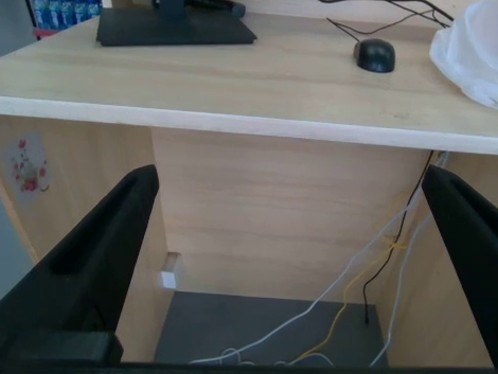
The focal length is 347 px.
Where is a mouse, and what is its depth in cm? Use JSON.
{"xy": [374, 56], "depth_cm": 45.2}
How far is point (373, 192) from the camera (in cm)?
91.6
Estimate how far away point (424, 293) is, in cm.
89.3
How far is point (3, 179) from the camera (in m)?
0.396
